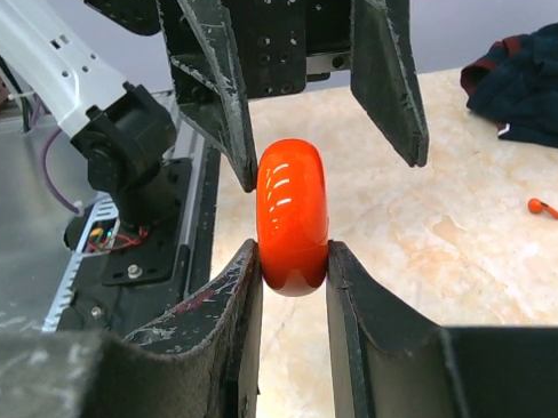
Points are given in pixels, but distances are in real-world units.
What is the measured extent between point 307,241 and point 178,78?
0.11m

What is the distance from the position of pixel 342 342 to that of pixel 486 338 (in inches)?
2.52

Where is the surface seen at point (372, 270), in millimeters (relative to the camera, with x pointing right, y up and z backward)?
(89, -58, -424)

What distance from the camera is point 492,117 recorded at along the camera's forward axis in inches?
21.08

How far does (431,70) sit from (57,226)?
0.62 meters

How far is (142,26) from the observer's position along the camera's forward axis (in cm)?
29.6

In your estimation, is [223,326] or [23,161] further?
[23,161]

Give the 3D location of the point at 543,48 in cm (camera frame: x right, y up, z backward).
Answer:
(34.3, 20.8, -54.5)

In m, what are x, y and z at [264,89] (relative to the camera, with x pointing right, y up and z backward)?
(-0.006, 0.055, -0.206)

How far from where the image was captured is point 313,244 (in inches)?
4.83

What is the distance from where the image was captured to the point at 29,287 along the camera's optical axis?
1.583 ft

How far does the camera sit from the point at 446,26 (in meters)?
0.69

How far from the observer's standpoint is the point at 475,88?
0.60m

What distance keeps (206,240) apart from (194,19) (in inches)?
14.58

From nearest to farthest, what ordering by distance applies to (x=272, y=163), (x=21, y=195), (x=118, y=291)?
(x=272, y=163) → (x=118, y=291) → (x=21, y=195)

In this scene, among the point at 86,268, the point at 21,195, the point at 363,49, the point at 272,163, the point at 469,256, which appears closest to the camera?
the point at 272,163

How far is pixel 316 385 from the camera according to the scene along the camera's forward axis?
13.96 inches

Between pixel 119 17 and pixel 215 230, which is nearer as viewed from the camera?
pixel 119 17

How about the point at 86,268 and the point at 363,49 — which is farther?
the point at 86,268

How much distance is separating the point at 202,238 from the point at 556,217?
368 millimetres

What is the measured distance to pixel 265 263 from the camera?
0.415 ft

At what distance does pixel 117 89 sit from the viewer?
423 millimetres

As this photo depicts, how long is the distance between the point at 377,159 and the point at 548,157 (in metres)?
0.20
